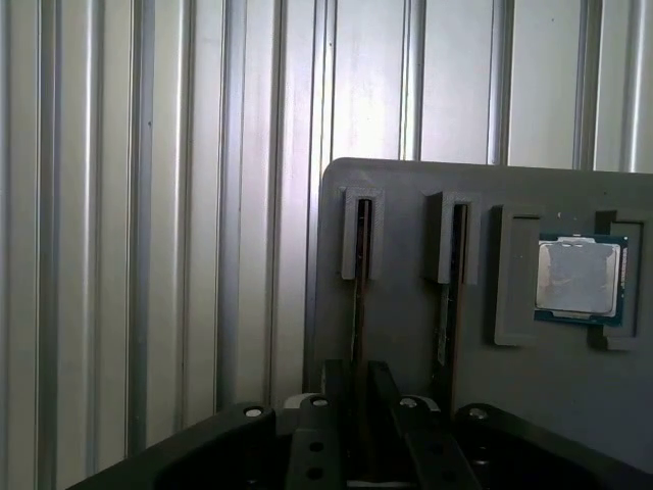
[request] Please tell me the depth of the grey holder at pixel <398, 338> as seen from the camera. [mm] Number only.
[reply] 172
[request] Please tell me the depth of point <355, 63> as seen from the camera. [mm] Number only.
[reply] 176
[request] Please tell me the depth of the processor chip at pixel <581, 279> as seen from the camera. [mm] Number only.
[reply] 164
[request] Please tell me the depth of the ram at pixel <357, 307> as seen from the camera. [mm] Number only.
[reply] 169
